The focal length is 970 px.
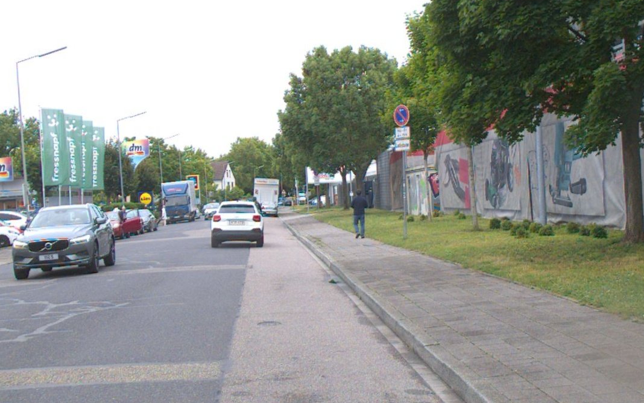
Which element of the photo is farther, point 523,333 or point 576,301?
point 576,301

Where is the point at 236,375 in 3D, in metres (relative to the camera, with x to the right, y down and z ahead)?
(-0.75, 1.46, 8.57)

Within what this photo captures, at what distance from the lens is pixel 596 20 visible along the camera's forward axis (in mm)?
15125

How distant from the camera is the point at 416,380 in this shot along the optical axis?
8.48 metres

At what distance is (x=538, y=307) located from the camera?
11248mm

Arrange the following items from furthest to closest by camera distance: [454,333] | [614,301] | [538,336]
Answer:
[614,301] > [454,333] > [538,336]

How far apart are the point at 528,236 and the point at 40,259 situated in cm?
1145

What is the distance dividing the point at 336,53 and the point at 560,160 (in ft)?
114

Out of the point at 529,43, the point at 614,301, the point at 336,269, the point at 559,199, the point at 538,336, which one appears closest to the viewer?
the point at 538,336

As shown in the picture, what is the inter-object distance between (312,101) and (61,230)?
3793 cm

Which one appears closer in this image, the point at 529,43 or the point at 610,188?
the point at 529,43

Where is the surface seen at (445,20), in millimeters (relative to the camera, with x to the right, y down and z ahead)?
(2322, -3218, 18171)

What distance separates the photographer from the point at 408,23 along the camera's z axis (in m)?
29.9

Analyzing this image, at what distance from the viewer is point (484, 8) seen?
16220 millimetres

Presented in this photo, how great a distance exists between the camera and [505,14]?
628 inches

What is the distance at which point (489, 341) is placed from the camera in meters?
9.34

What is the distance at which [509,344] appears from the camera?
9.06 m

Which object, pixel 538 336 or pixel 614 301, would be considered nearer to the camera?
pixel 538 336

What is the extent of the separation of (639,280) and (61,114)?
4547cm

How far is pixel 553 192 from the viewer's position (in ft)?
97.2

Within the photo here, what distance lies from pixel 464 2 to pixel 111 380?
10.3 meters

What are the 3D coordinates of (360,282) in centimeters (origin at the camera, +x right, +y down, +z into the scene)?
(67, 134, 1703)

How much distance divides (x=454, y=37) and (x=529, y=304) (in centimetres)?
745
